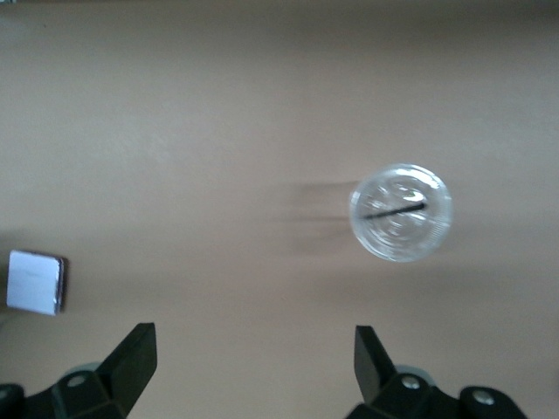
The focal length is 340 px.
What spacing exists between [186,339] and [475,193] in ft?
1.540

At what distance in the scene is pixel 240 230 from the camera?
1.594 feet

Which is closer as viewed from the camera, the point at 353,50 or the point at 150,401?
the point at 353,50

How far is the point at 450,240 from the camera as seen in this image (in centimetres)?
47.8

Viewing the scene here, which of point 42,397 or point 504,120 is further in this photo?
point 504,120

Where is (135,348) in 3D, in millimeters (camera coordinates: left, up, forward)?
(56, -53, 129)

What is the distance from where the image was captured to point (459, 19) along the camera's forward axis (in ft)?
1.469

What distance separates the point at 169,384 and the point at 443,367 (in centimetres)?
41.4

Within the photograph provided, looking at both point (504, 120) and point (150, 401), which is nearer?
point (504, 120)

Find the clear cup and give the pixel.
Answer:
(402, 211)

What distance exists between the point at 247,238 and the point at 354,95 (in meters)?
0.249

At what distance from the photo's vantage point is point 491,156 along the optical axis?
1.523ft

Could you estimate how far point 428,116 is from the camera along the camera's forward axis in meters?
0.461

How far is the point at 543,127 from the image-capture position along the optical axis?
45.8cm

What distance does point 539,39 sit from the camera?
44.7cm

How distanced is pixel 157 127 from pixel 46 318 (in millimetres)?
338

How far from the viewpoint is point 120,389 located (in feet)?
0.383

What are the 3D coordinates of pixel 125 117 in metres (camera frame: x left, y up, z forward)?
(0.221, 0.132, 0.475)
